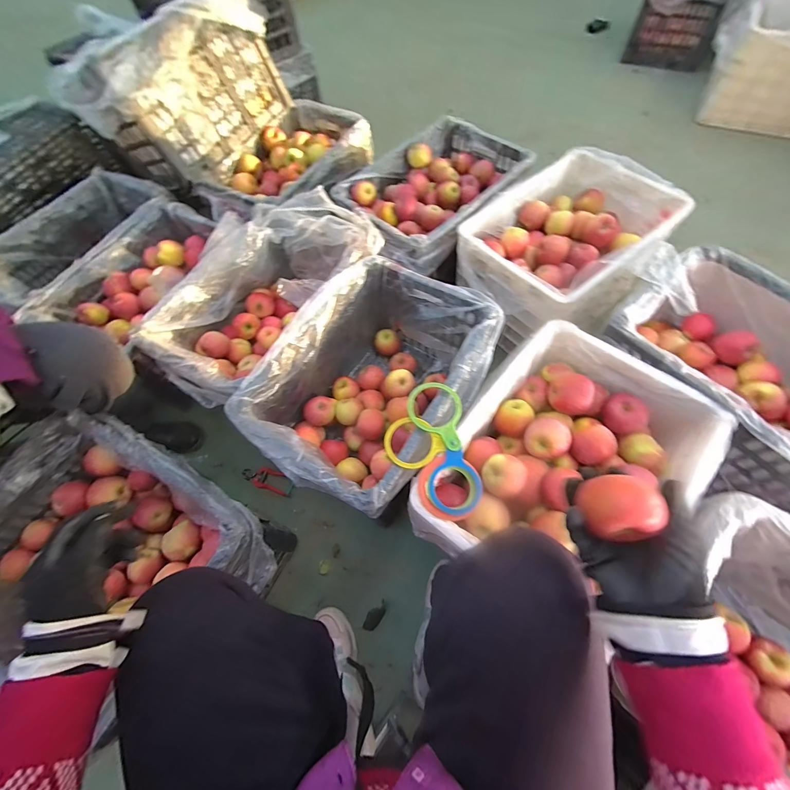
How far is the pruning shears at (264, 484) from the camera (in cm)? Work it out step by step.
Edges: (242, 471), (292, 487)
True span parallel to the image plane ≈ 13.8 cm
Span in the image = √((292 − 242)² + (487 − 471)²) = 52 px
Focal length ≈ 340 px
Distance = focal length × true span ÷ span in the image = 340 × 13.8 ÷ 52 = 90.2 cm
